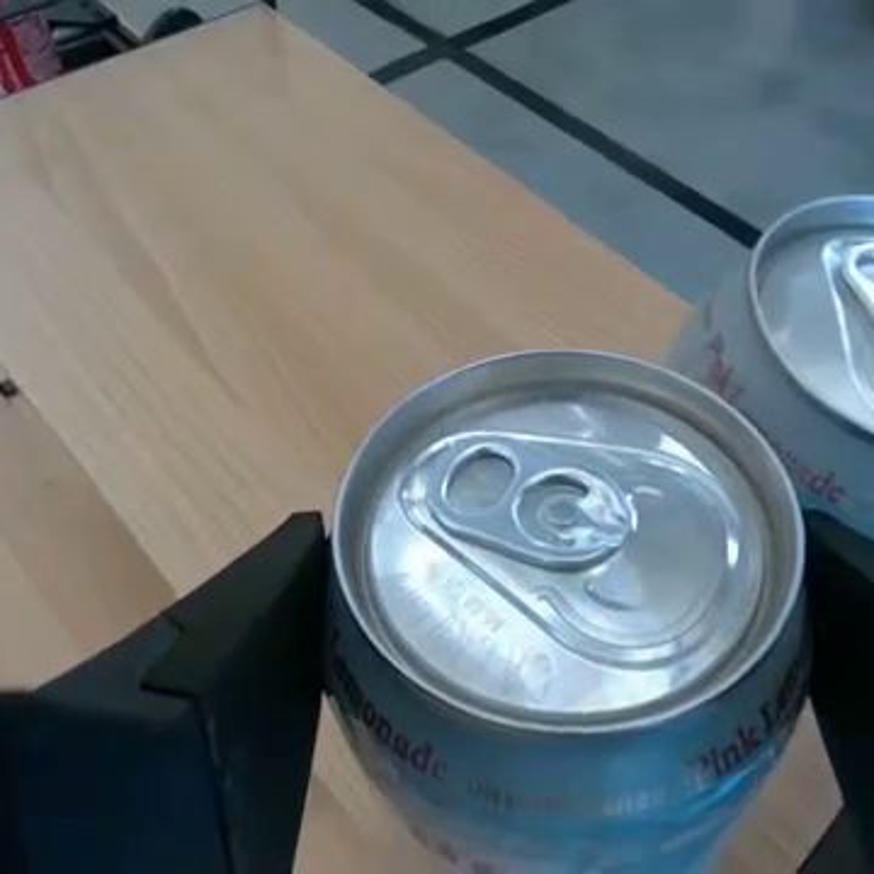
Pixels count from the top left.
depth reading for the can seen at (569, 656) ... 0.083 m
